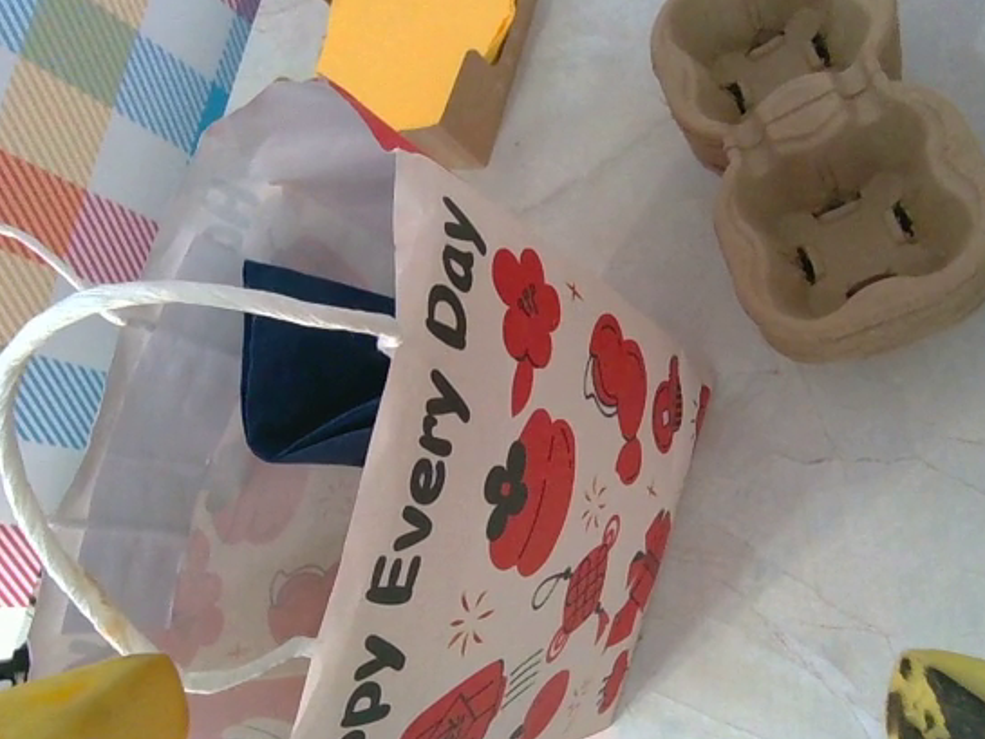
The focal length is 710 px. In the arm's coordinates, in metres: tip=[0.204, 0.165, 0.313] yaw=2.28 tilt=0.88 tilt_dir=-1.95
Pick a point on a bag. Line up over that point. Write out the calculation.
Bag: pixel (515, 528)
Where the gripper would land: (839, 645)
Offset right in the image ≈ -0.070 m
Offset up in the image ≈ 0.041 m
Image right, in the arm's axes = (cos(yaw), sin(yaw)) = (cos(2.28), sin(2.28)) = (-0.651, 0.759)
Image up, in the arm's axes = (-sin(yaw), cos(yaw)) = (-0.759, -0.651)
Move = offset right × image right + offset up × image up = -0.070 × (-0.651, 0.759) + 0.041 × (-0.759, -0.651) = (0.014, -0.080) m
Target = tip + move = (0.204, 0.165) + (0.014, -0.080) = (0.218, 0.085) m
Length of the move = √(0.014² + (-0.080)²) = 0.081 m
Already lined up (within 0.02 m)? 0.081 ≥ 0.02, so no
